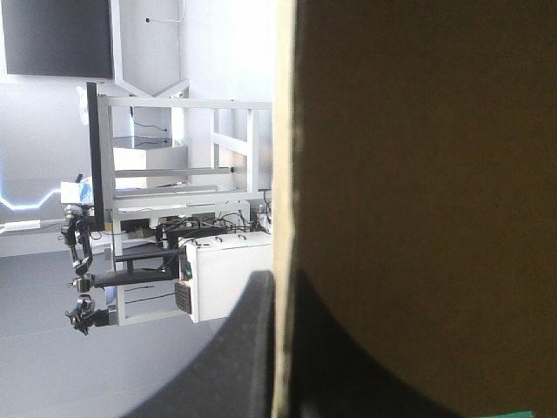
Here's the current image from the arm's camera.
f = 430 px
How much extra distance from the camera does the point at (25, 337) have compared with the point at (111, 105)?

About 1.04 m.

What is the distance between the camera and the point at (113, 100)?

About 2.18 m.

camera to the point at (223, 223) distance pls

About 2.98 m.

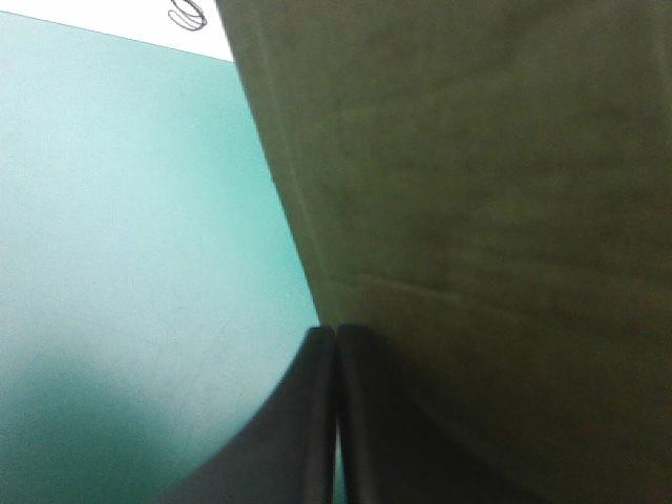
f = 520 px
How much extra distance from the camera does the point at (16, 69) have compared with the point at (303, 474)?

About 0.42 m.

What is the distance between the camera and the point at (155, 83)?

About 0.63 m.

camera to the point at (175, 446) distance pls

About 0.37 m.

